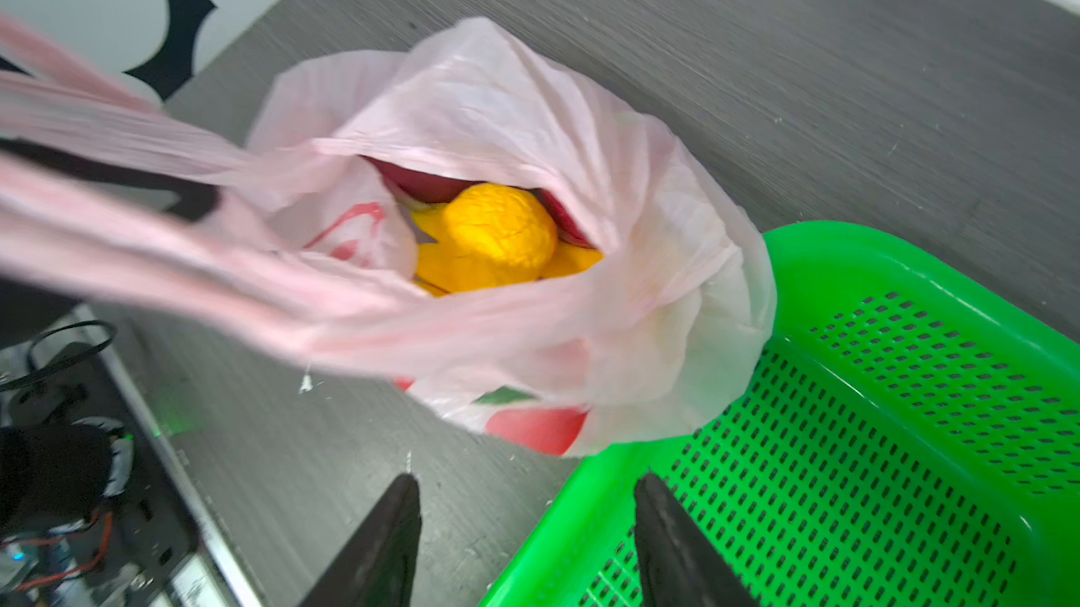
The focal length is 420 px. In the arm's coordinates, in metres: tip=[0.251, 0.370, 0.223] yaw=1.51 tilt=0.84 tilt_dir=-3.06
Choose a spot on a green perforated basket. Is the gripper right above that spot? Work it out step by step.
Green perforated basket: at (935, 274)
Going straight down, the gripper lands at: (574, 446)
Error right in the picture: about 0.179 m
Error up in the picture: about 0.074 m
Picture right, in the arm's axes = (cos(yaw), sin(yaw)) = (cos(1.51), sin(1.51)) = (0.061, 0.998)
Picture up, in the arm's axes = (-sin(yaw), cos(yaw)) = (-0.998, 0.061)
Move = error right * picture right + error up * picture up = 0.179 * (0.061, 0.998) + 0.074 * (-0.998, 0.061) = (-0.063, 0.183) m
Goal = tip + move = (0.251, 0.370) + (-0.063, 0.183) = (0.188, 0.553) m
Length of the move = sqrt((-0.063)^2 + 0.183^2) = 0.194 m
Lined up (within 0.02 m)? 0.194 >= 0.02, so no
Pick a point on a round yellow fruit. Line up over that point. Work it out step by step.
Round yellow fruit: at (496, 232)
Going straight down, the gripper lands at: (574, 446)
Error right in the picture: about -0.034 m
Error up in the picture: about 0.108 m
Picture right, in the arm's axes = (cos(yaw), sin(yaw)) = (cos(1.51), sin(1.51)) = (0.061, 0.998)
Picture up, in the arm's axes = (-sin(yaw), cos(yaw)) = (-0.998, 0.061)
Move = error right * picture right + error up * picture up = -0.034 * (0.061, 0.998) + 0.108 * (-0.998, 0.061) = (-0.110, -0.027) m
Goal = tip + move = (0.251, 0.370) + (-0.110, -0.027) = (0.141, 0.343) m
Length of the move = sqrt((-0.110)^2 + (-0.027)^2) = 0.113 m
Lined up to begin with (within 0.02 m)? 0.113 >= 0.02, so no
